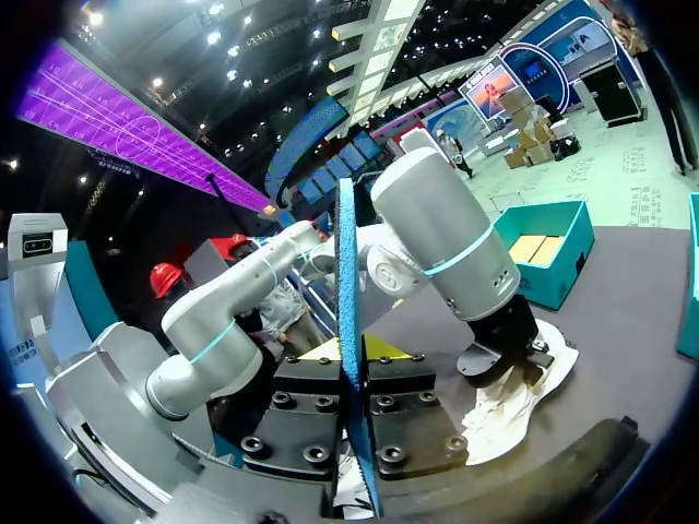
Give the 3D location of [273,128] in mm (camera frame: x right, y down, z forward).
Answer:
(-2795, -4255, 6859)

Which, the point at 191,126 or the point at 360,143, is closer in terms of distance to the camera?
the point at 191,126

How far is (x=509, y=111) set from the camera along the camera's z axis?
294.0 centimetres

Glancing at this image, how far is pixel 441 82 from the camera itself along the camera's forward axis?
22.939ft

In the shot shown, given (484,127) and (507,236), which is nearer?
(507,236)

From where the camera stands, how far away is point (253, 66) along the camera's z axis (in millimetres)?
4068

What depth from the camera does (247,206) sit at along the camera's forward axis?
314.12 inches

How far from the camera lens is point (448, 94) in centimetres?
709.9

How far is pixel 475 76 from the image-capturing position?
5.345 m

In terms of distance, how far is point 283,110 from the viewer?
20.934 ft

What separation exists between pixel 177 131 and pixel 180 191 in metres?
2.872

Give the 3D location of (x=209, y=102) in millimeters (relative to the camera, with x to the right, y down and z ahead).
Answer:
(-3798, -3905, 4222)

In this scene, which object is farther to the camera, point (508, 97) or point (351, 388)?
point (508, 97)

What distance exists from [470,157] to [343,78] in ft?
16.951

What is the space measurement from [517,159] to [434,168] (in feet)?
16.432

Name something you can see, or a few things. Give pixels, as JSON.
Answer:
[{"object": "insole", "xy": [348, 262]}]

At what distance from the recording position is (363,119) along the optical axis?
25.519 ft

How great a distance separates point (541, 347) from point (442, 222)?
0.666 feet
